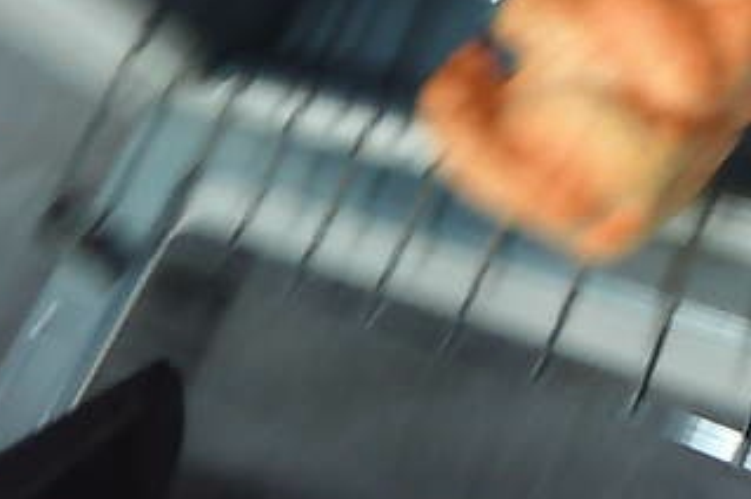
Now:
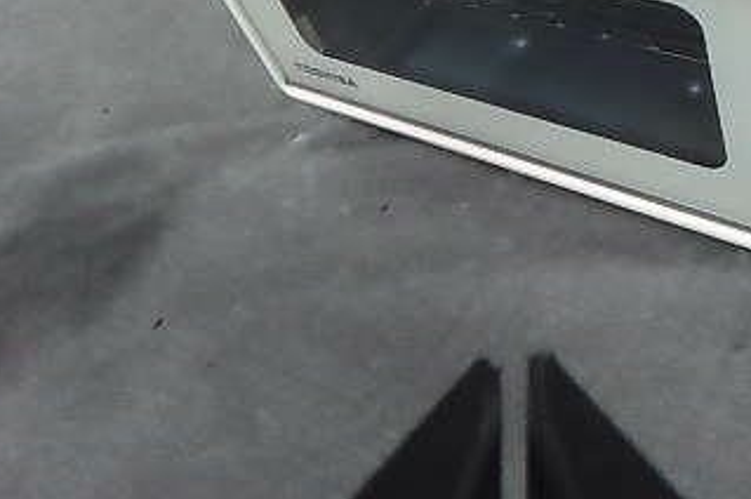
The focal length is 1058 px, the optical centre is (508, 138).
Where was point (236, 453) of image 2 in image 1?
out of view
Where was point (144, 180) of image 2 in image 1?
out of view
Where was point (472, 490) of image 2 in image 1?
on the gripper
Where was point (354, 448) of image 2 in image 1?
out of view
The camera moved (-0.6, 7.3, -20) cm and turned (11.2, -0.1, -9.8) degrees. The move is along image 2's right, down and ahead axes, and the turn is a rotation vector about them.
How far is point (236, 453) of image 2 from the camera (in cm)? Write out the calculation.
Match in image 1: out of view, so can't triangulate
Estimated depth ≈ 46.1 cm
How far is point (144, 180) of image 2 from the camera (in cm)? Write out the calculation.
Match in image 1: out of view, so can't triangulate
Estimated depth ≈ 59.0 cm
